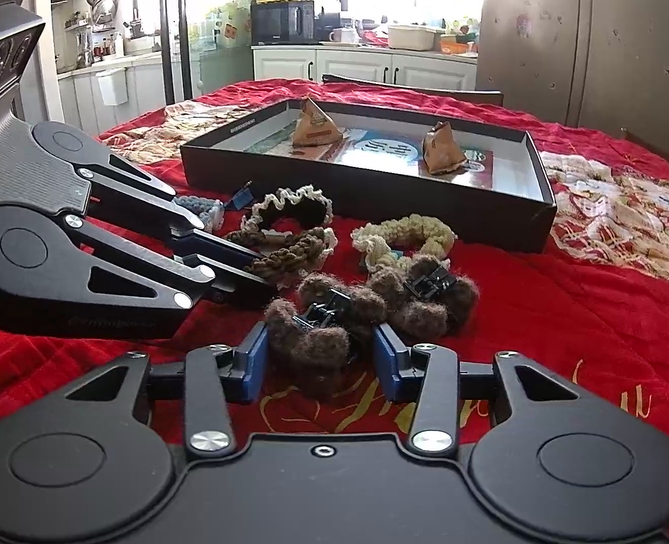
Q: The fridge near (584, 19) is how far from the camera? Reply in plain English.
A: Estimated at 37.2 inches.
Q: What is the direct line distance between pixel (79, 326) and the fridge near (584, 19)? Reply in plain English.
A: About 64.2 inches.
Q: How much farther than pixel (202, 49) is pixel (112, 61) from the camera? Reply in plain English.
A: About 23.5 inches further away.
